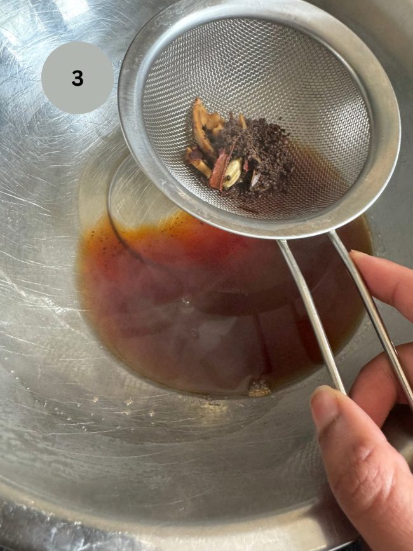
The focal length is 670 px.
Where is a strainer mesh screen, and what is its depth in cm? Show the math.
Location: (267, 93)
Endpoints: (158, 58), (366, 157)
Size in pixels = √((366 − 158)² + (157 − 58)²) = 230 px
Real size ≈ 6.6 cm
Depth = focal length × real size / size in pixels = 670 × 6.6 / 230 = 19.2 cm
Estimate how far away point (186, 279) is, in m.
0.198
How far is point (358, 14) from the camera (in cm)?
19.9
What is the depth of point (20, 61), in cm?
20.3
